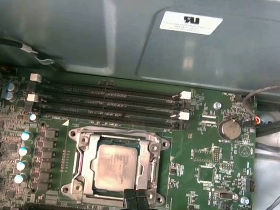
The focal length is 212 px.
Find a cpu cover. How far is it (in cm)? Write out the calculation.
Position in the image: (152, 171)
Opposite edges: (74, 162), (158, 171)
Size in pixels = √((158 - 74)² + (171 - 162)²) = 84 px
Real size ≈ 8.4 cm
Distance = focal length × real size / size in pixels = 212 × 8.4 / 84 = 21.2 cm
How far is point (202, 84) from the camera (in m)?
0.217
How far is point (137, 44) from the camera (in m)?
0.145
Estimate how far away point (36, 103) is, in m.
0.204
